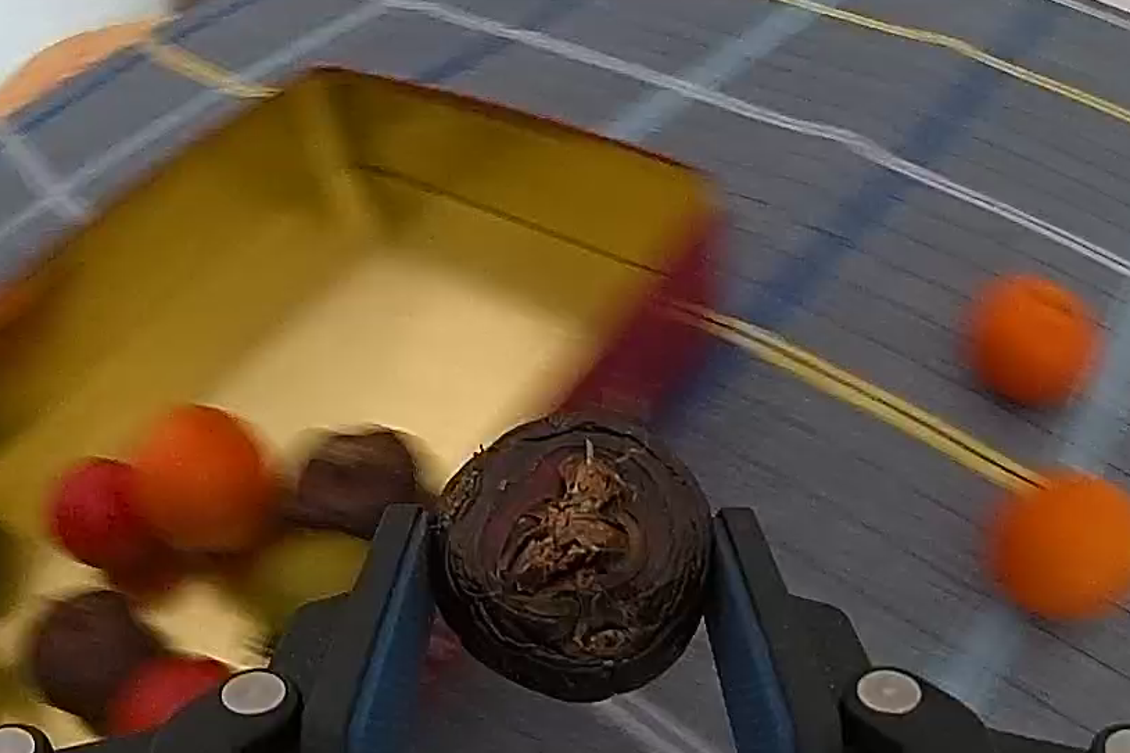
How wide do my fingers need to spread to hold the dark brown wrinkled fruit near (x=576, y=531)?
3.3 centimeters.
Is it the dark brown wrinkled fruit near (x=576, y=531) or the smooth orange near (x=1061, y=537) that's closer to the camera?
The dark brown wrinkled fruit.
